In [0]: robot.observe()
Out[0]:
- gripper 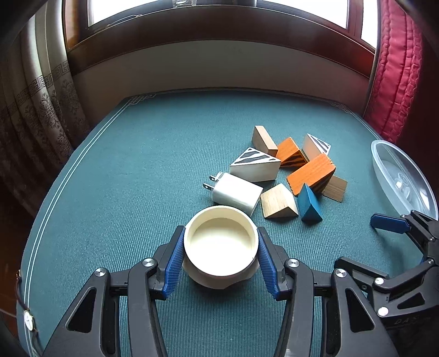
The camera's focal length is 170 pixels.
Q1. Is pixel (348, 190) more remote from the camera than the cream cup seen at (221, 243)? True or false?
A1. True.

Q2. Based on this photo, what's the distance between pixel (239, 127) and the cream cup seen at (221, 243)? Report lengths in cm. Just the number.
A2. 21.9

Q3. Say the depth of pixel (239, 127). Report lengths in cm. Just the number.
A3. 27.9

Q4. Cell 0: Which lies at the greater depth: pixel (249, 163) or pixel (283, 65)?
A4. pixel (283, 65)

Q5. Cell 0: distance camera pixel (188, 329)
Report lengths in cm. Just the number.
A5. 9.6

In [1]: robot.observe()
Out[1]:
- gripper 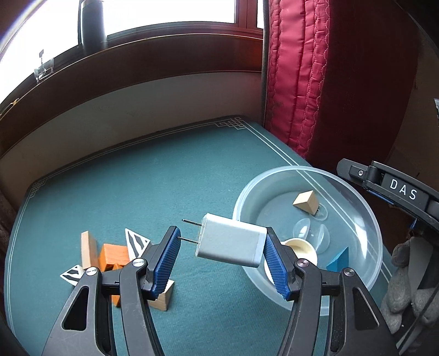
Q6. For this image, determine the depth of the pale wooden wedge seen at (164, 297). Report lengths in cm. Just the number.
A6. 14.0

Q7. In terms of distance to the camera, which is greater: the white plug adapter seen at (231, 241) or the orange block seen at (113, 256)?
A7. orange block

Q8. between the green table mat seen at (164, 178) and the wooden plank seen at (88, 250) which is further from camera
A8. green table mat

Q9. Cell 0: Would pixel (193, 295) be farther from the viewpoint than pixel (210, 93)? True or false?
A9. False.

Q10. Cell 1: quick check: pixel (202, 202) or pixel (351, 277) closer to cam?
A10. pixel (351, 277)

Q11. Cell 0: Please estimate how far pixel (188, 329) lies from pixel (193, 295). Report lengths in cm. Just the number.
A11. 3.1

